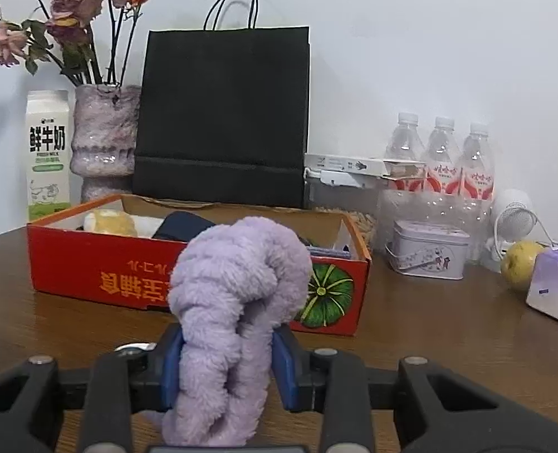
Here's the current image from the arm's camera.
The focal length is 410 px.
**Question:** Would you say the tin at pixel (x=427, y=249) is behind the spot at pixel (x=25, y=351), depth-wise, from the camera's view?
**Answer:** Yes.

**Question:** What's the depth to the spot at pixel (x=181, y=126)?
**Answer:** Somewhere near 58.6 centimetres.

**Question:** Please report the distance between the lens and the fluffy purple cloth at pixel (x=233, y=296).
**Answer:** About 12.6 centimetres from the camera.

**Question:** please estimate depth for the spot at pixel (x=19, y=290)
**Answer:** 37.2 centimetres or so.

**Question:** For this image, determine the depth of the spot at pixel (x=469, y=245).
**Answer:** Maybe 63.0 centimetres.

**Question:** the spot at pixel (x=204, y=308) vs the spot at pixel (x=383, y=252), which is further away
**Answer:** The spot at pixel (x=383, y=252) is the farther one.

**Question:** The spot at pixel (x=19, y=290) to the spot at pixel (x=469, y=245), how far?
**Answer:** I get 64.3 centimetres.

